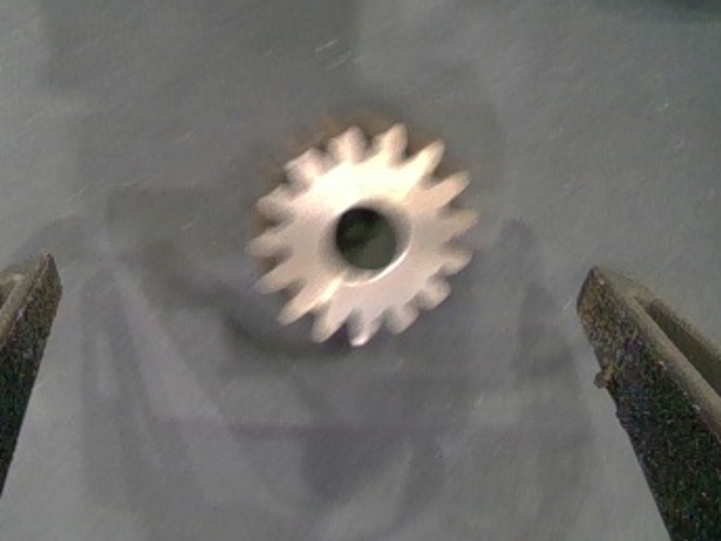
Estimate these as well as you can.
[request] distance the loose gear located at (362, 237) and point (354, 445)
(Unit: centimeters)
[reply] Close to 6.9 cm.
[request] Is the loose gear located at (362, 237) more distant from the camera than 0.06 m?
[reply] yes
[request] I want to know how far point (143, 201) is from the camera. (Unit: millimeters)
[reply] About 144 mm.
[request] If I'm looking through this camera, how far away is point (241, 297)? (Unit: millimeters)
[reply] Its depth is about 158 mm.
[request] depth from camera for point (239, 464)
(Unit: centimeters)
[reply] That's 17.6 cm.
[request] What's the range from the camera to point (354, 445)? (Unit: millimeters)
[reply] Around 182 mm.
